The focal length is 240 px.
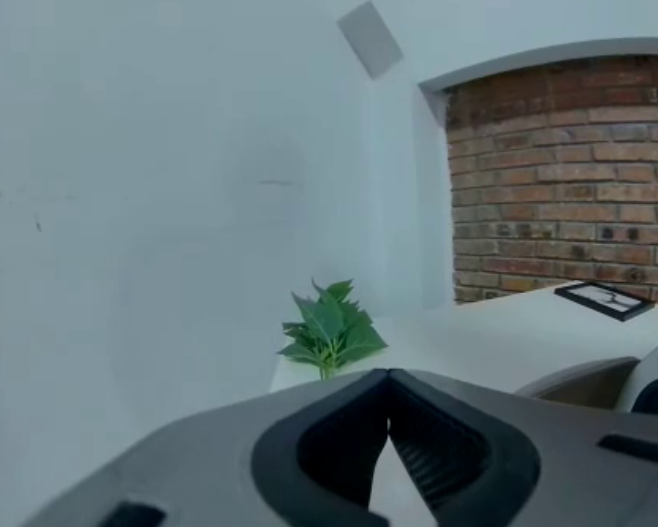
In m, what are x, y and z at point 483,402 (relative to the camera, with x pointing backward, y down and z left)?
(-0.061, 0.047, -0.048)

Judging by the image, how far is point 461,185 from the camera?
0.726 metres

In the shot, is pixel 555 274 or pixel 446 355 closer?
pixel 446 355

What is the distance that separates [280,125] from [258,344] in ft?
1.676

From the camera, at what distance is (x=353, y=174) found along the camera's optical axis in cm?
68.8

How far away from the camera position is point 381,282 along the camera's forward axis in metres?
0.795

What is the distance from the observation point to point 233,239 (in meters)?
0.497

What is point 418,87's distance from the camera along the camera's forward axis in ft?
2.064

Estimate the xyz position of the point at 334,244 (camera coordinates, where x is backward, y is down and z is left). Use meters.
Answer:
(-0.660, -0.052, -0.014)

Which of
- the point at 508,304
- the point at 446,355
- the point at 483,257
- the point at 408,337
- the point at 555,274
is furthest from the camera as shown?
the point at 483,257

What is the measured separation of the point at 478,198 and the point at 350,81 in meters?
0.579

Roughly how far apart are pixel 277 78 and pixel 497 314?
29.50 inches

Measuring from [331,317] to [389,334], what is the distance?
159mm

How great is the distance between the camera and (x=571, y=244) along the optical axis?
0.471m

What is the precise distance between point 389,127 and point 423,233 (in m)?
0.363

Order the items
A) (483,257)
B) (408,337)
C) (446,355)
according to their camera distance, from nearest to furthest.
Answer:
(446,355) < (408,337) < (483,257)

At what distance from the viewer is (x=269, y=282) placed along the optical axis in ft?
1.813

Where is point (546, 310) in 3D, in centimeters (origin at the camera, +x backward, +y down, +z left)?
(-36.0, 10.6, -44.1)

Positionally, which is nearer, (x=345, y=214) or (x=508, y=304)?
(x=508, y=304)

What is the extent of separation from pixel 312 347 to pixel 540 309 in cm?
46.6

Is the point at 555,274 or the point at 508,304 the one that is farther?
the point at 555,274

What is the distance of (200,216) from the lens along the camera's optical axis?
45.3 centimetres

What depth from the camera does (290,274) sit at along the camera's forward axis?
58.5 cm
